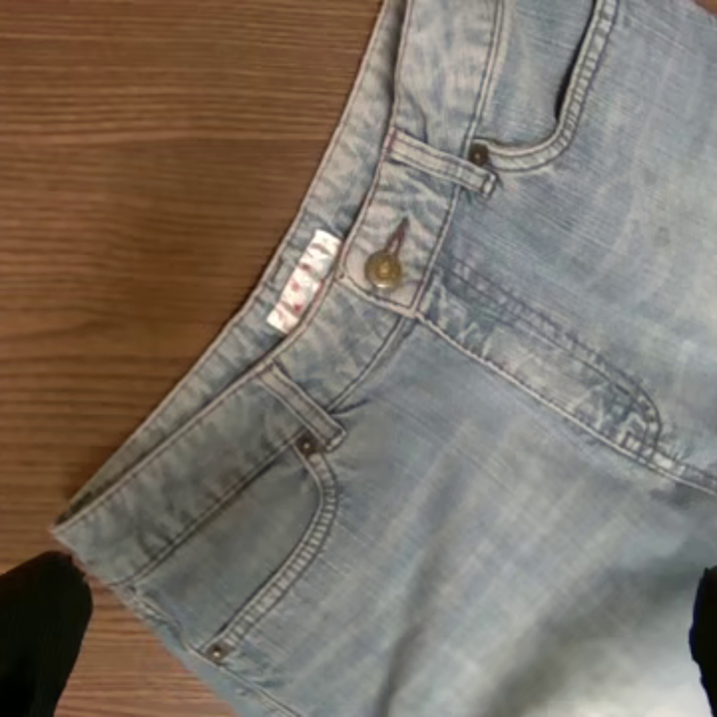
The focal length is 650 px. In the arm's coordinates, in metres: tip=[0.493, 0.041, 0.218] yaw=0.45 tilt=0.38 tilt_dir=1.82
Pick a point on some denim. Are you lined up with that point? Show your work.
Denim: pixel (682, 361)
Going straight down, the gripper lands at: (351, 391)
Gap right in the image ≈ 0.168 m
Gap up in the image ≈ 0.016 m
Image right, in the arm's axes = (cos(yaw), sin(yaw)) = (cos(0.45), sin(0.45)) = (0.900, 0.435)
Image up, in the arm's axes = (-sin(yaw), cos(yaw)) = (-0.435, 0.900)
Move = gap right × image right + gap up × image up = 0.168 × (0.900, 0.435) + 0.016 × (-0.435, 0.900) = (0.144, 0.087) m
New position = tip + move = (0.493, 0.041) + (0.144, 0.087) = (0.637, 0.128) m
Distance to move = √(0.144² + 0.087²) = 0.168 m
Lined up (within 0.02 m)? 0.168 ≥ 0.02, so no
